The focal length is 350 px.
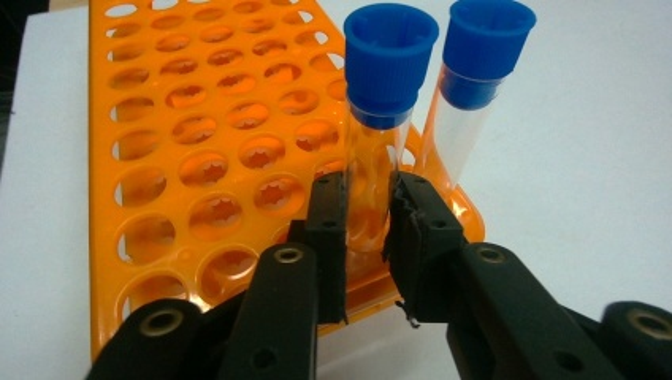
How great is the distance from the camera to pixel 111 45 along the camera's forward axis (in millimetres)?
175

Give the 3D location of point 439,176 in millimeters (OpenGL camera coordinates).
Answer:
(27, 4, -90)

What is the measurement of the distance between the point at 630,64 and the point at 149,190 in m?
0.322

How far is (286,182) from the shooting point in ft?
0.418

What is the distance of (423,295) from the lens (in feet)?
0.252

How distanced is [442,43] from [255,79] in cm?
16.8

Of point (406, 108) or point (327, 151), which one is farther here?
point (327, 151)

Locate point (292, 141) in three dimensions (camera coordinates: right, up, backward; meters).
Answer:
(-0.017, 0.020, -0.138)

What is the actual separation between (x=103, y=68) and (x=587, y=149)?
0.263 metres

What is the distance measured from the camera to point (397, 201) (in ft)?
0.285

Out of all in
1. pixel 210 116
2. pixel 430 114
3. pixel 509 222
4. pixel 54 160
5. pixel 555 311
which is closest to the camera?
pixel 555 311

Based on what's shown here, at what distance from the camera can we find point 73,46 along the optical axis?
0.258 m

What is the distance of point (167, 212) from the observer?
4.61 inches

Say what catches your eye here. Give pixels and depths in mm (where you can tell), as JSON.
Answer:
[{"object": "clear blue-capped plastic tube", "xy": [379, 135]}, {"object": "orange perforated plastic rack", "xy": [197, 159], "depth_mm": 133}]

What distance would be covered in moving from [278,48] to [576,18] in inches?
10.44

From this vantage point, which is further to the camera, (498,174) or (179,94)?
(498,174)

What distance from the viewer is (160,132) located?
0.140m

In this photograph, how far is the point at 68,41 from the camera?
261mm
